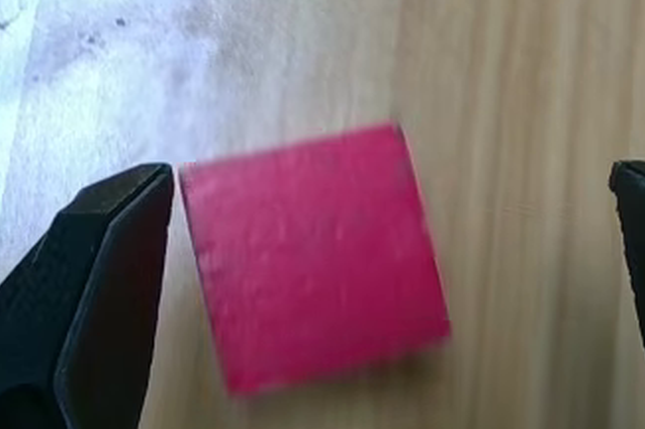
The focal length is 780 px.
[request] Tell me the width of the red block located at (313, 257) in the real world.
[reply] 3.8 cm
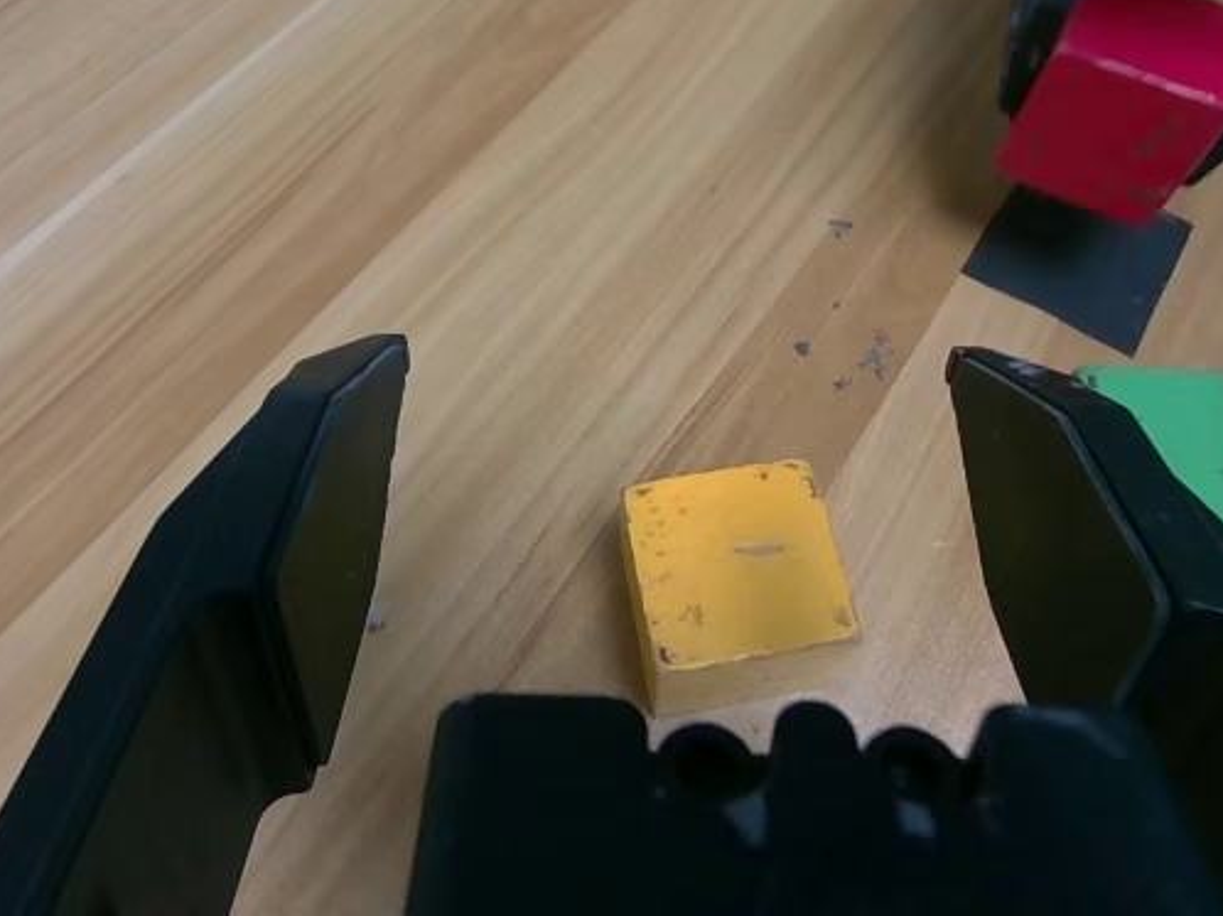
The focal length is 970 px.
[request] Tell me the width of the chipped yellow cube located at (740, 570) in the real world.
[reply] 4.0 cm
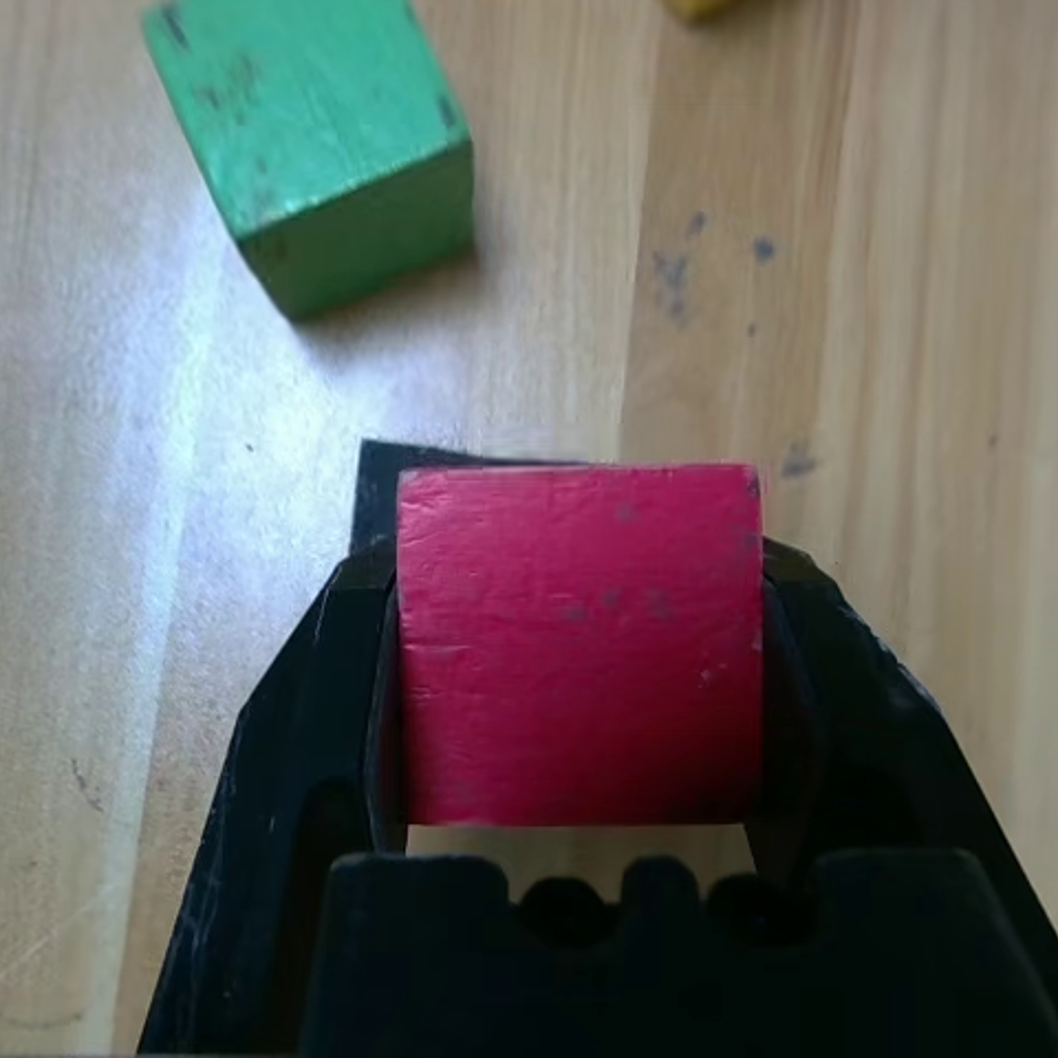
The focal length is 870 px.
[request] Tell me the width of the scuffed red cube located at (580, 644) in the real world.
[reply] 4.0 cm
